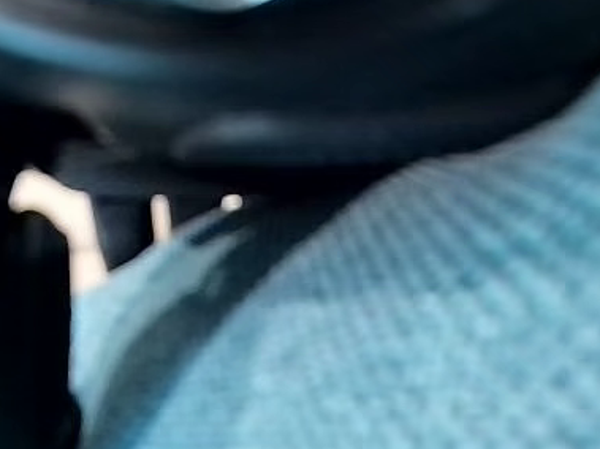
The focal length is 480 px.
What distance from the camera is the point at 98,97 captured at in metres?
0.053

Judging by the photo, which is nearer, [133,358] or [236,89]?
[236,89]

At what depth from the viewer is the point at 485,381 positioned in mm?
47

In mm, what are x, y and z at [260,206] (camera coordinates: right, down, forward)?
(-7, -3, 89)

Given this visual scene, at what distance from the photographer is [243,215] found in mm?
91

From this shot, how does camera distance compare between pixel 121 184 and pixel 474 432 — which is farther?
pixel 121 184

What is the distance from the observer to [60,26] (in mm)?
47

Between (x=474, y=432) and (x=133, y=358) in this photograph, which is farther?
(x=133, y=358)

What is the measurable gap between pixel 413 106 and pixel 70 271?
0.054 metres

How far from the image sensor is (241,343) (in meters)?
0.069

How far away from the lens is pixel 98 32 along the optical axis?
48 millimetres

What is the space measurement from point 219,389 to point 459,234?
39 millimetres

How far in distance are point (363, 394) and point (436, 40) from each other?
0.126 feet

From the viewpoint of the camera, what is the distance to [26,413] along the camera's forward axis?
6.8cm

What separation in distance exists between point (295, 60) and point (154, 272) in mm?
57

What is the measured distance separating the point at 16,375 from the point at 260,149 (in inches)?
1.93

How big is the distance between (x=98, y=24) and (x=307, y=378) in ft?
0.149

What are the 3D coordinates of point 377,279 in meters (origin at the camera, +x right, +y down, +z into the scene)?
(0.010, 0.007, 0.061)

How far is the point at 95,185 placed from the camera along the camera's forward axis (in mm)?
72

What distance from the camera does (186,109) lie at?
0.181 feet

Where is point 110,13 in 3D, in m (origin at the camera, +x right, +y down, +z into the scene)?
(-0.018, -0.020, 0.048)
